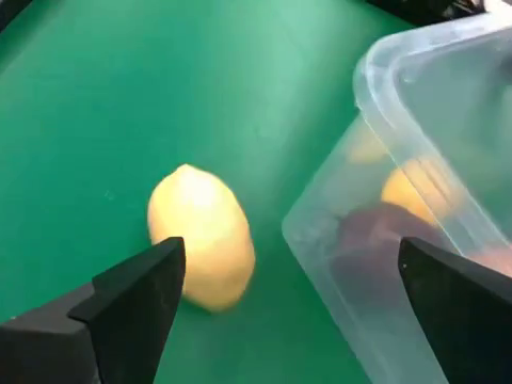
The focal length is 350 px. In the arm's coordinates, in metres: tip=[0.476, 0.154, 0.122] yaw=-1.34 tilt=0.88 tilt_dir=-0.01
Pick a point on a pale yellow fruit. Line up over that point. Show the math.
Pale yellow fruit: at (194, 208)
Where the gripper would land: (227, 318)
Gap right in the picture ≈ -0.030 m
Gap up in the picture ≈ 0.046 m
Picture right, in the arm's axes = (cos(yaw), sin(yaw)) = (cos(-1.34), sin(-1.34)) = (0.229, -0.973)
Picture up, in the arm's axes = (-sin(yaw), cos(yaw)) = (0.973, 0.229)
Move = gap right × picture right + gap up × picture up = -0.030 × (0.229, -0.973) + 0.046 × (0.973, 0.229) = (0.038, 0.040) m
Target = tip + move = (0.476, 0.154) + (0.038, 0.040) = (0.514, 0.194) m
Length of the move = √(0.038² + 0.040²) = 0.055 m
Already lined up (within 0.02 m)? 0.055 ≥ 0.02, so no
